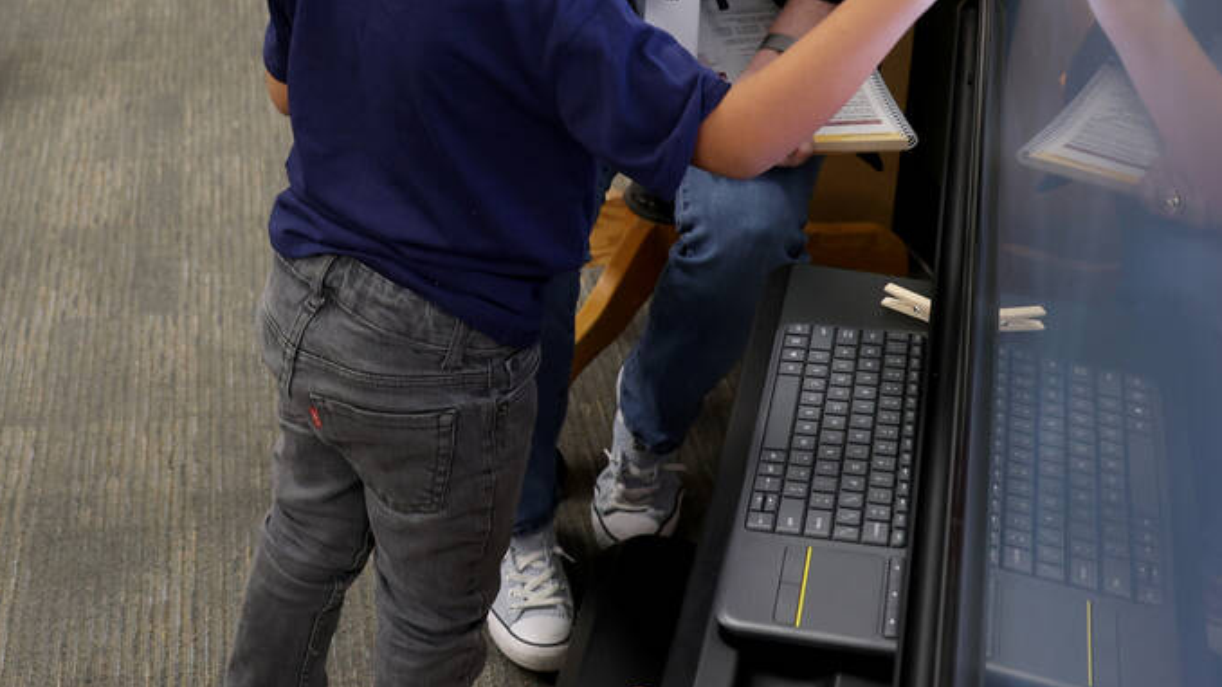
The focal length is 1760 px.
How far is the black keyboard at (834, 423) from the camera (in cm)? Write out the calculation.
Endpoints: (842, 324), (824, 541)
Real size ≈ 15.9 cm
Size in pixels = √((842 − 824)² + (541 − 324)²) = 218 px
Distance from the camera = focal length × real size / size in pixels = 1760 × 15.9 / 218 = 128.4 cm
